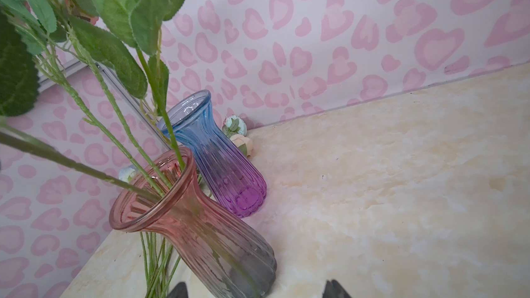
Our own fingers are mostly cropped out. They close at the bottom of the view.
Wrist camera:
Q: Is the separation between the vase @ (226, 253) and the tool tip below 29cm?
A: yes
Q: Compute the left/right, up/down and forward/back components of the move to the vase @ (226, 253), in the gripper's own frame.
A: 3.5cm to the left, then 10.4cm down, then 12.1cm forward
